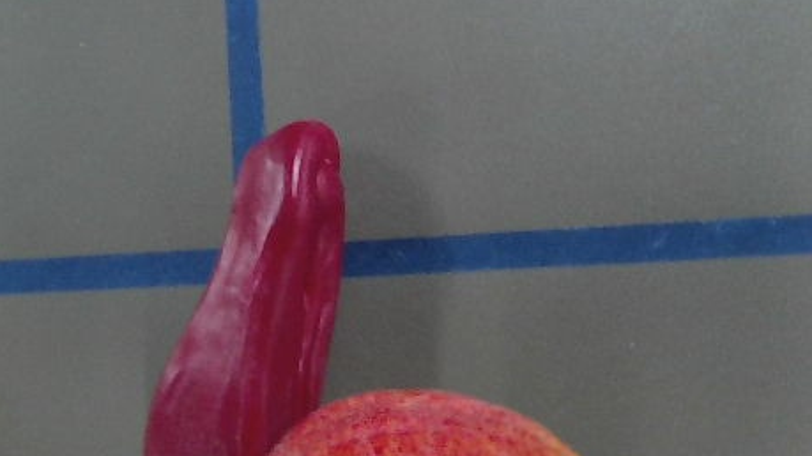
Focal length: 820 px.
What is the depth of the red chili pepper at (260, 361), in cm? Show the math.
Real size ≈ 3.7 cm
Edge pixels: (184, 333), (321, 385)
Size in the image = √((321 - 184)² + (385 - 333)²) = 147 px
Depth = focal length · real size / size in the image = 820 · 3.7 / 147 = 20.6 cm
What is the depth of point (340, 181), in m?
0.21
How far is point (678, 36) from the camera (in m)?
0.22
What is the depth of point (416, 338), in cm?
21.9
